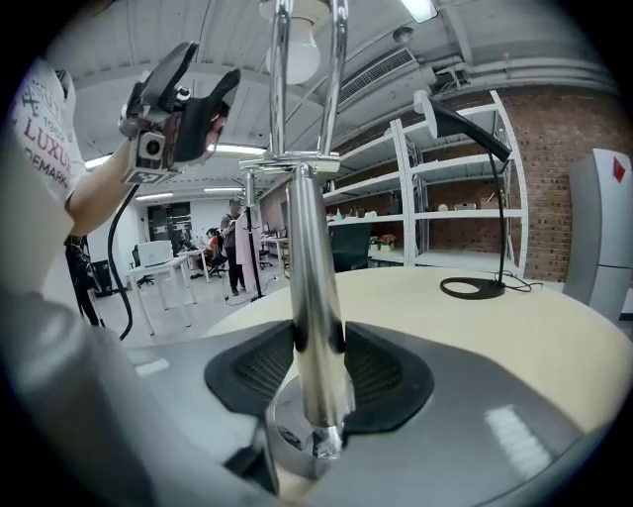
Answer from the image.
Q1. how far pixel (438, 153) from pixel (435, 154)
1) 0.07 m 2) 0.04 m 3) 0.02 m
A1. 2

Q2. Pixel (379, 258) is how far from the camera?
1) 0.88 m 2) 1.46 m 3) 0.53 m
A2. 2

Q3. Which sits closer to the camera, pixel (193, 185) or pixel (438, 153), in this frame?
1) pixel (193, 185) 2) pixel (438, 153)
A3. 2

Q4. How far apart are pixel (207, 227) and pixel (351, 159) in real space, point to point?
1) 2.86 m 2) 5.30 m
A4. 2

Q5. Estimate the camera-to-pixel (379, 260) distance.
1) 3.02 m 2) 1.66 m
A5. 2

